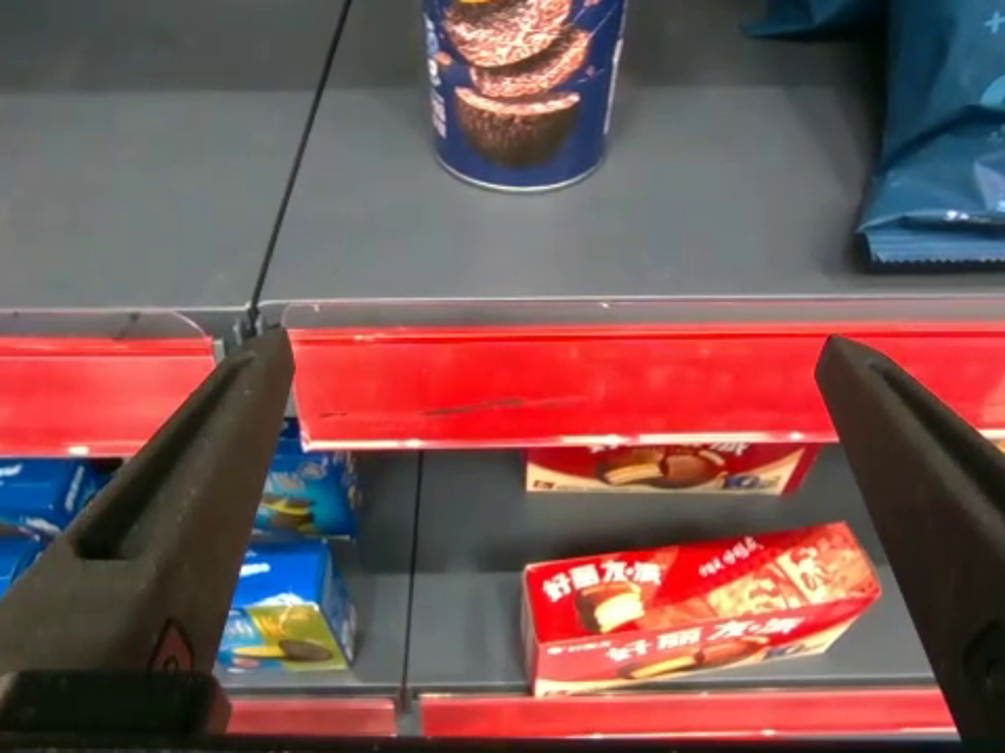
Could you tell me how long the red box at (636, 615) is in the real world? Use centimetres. 24.4 centimetres
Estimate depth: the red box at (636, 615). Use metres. 0.465 metres
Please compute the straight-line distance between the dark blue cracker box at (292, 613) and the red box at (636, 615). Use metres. 0.234 metres
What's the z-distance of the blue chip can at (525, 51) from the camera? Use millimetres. 210 millimetres
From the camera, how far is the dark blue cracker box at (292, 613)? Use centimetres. 46.6 centimetres
